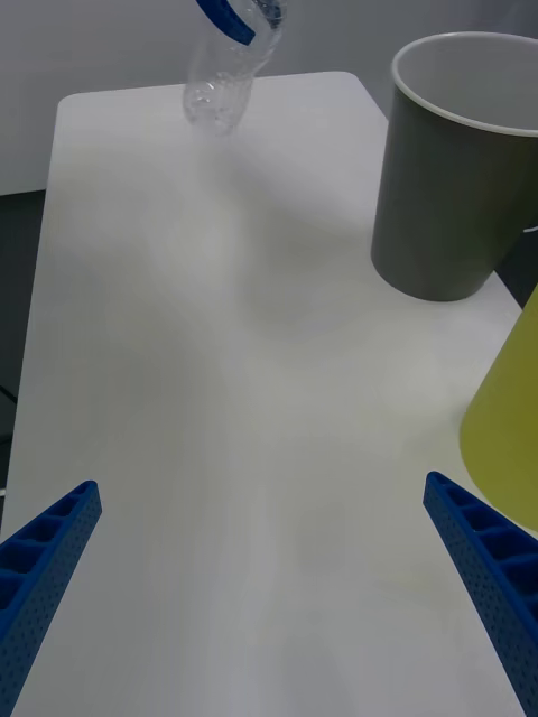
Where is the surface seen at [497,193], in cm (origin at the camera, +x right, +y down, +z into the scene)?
(21.5, -15.6, 40.2)

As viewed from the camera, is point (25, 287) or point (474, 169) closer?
point (474, 169)

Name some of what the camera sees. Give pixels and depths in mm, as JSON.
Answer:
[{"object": "plastic bottle", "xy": [224, 78], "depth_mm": 401}]

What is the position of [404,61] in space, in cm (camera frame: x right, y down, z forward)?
(13.4, -29.0, 41.9)

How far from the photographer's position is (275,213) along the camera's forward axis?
0.631 metres

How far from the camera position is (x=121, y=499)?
386 millimetres

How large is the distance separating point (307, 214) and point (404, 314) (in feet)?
0.695

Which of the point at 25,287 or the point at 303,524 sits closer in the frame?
the point at 303,524

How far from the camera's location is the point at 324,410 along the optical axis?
0.455 m

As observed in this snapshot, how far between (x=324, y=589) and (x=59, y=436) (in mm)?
274

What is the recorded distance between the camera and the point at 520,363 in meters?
0.332

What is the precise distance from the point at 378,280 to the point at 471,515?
458 millimetres

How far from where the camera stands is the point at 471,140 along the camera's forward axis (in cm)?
36.8

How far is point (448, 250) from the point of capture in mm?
478

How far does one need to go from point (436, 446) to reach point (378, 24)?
5.631 ft

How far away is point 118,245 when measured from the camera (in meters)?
0.567

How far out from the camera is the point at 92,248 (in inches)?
22.06

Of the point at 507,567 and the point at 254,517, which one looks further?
the point at 254,517
